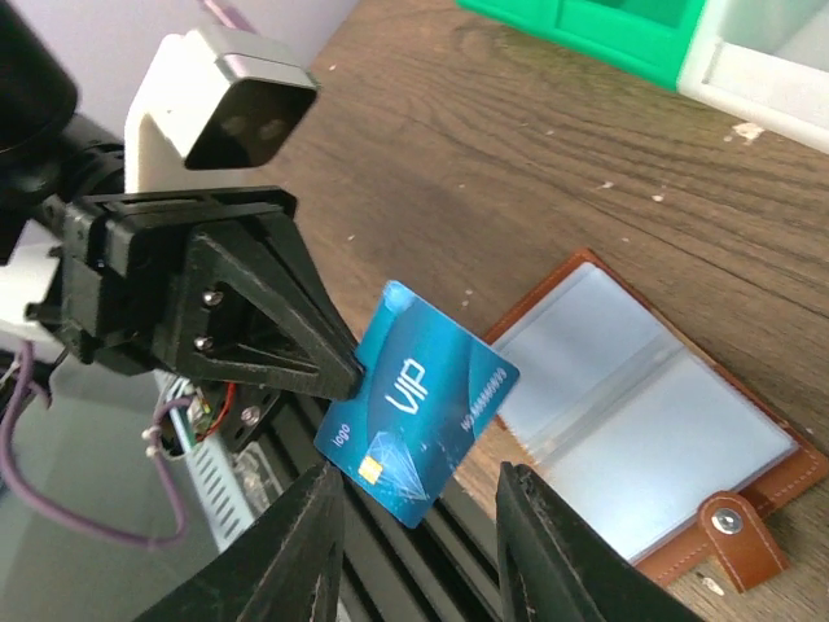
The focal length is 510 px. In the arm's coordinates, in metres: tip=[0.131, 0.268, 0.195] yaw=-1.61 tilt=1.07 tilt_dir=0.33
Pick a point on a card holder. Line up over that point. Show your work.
Card holder: pixel (649, 433)
Spot straight below the gripper: (629, 554)
Offset right in the image ≈ 0.018 m
Offset up in the image ≈ 0.050 m
Image right, in the arm's axes = (cos(yaw), sin(yaw)) = (cos(-1.61), sin(-1.61)) = (-0.039, -0.999)
Image up, in the arm's axes = (-sin(yaw), cos(yaw)) = (0.999, -0.039)
Move = offset right × image right + offset up × image up = 0.018 × (-0.039, -0.999) + 0.050 × (0.999, -0.039) = (0.049, -0.020) m
Target = tip + move = (0.131, 0.268) + (0.049, -0.020) = (0.180, 0.248) m
Length of the move = √(0.049² + (-0.020)²) = 0.053 m
Lined up before moving (within 0.02 m)? 0.053 ≥ 0.02, so no
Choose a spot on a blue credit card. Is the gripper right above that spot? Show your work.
Blue credit card: pixel (417, 404)
Spot straight below the gripper: (629, 554)
Offset right in the image ≈ -0.039 m
Offset up in the image ≈ 0.042 m
Image right, in the arm's axes = (cos(yaw), sin(yaw)) = (cos(-1.61), sin(-1.61)) = (-0.039, -0.999)
Image up, in the arm's axes = (-sin(yaw), cos(yaw)) = (0.999, -0.039)
Move = offset right × image right + offset up × image up = -0.039 × (-0.039, -0.999) + 0.042 × (0.999, -0.039) = (0.043, 0.037) m
Target = tip + move = (0.131, 0.268) + (0.043, 0.037) = (0.174, 0.305) m
Length of the move = √(0.043² + 0.037²) = 0.057 m
Lined up (within 0.02 m)? 0.057 ≥ 0.02, so no
